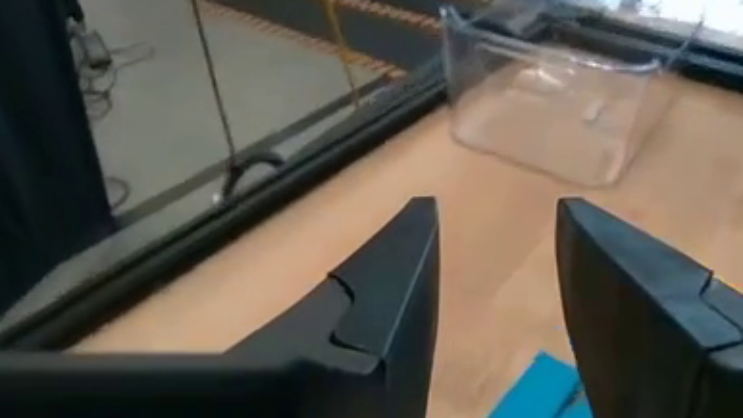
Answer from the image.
Tool tip up/down in camera frame to the blue block at 536,399: Down
the blue block at 536,399 left/right of gripper: Right
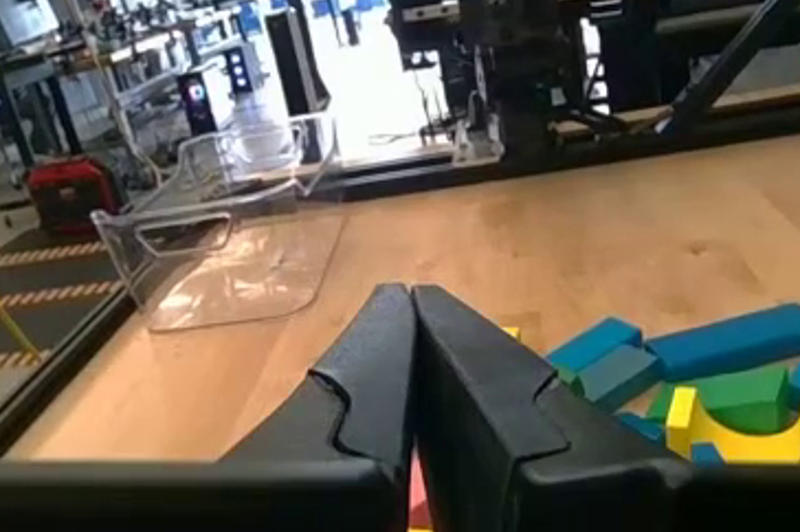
Tool tip up/down in camera frame to the dark blue block at 612,335: Down
the dark blue block at 612,335 left/right of gripper: Right
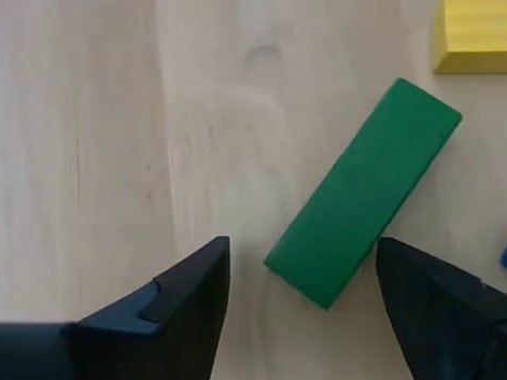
Tool tip up/down in camera frame to the yellow block: Up
the yellow block left/right of gripper: Right
